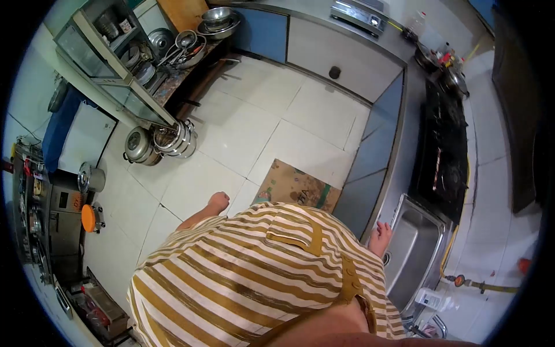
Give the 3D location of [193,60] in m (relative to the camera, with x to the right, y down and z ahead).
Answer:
(-0.589, -0.751, 1.037)

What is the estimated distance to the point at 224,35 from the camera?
45.34 inches

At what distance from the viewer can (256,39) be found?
140.6 cm

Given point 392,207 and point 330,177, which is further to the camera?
point 330,177

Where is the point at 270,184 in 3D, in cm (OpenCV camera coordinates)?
(-3.5, 15.7, 136.3)

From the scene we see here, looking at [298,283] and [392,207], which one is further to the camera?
[392,207]

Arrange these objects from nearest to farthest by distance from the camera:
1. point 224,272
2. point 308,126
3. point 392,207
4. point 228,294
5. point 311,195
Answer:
point 228,294, point 224,272, point 392,207, point 311,195, point 308,126

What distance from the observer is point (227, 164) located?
143.9 cm

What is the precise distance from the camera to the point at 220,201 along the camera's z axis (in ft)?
1.942

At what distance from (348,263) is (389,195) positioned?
1.808 ft

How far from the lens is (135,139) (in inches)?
44.43

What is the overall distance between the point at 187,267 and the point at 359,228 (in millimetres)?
737

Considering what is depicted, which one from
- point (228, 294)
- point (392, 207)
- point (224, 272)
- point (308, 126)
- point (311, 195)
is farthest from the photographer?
point (308, 126)

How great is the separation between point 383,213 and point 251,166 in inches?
41.45

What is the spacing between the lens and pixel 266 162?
1429mm

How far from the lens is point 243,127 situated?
1.522 metres

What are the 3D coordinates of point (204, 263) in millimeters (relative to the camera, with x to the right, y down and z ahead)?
(-72, 102, 154)

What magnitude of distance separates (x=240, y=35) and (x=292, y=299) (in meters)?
1.830

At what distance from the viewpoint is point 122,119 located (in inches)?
40.94

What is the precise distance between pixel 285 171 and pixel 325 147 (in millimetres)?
397

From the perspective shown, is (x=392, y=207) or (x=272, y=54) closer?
(x=392, y=207)

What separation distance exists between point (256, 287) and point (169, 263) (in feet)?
0.293

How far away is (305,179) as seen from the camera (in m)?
1.371
